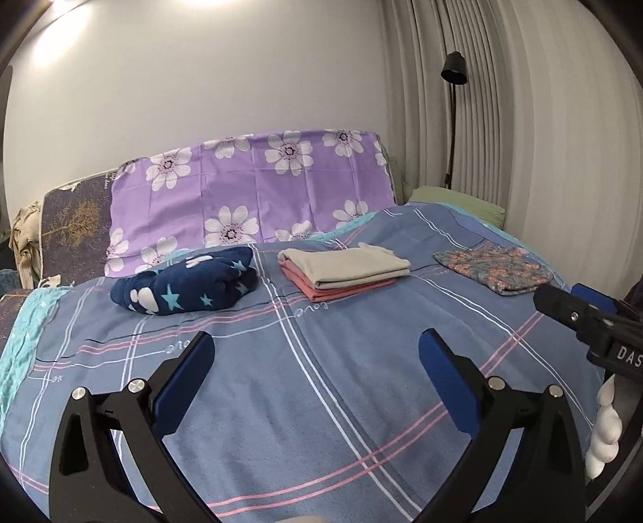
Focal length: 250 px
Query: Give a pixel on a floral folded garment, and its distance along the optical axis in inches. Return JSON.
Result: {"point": [496, 268], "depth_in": 19.0}
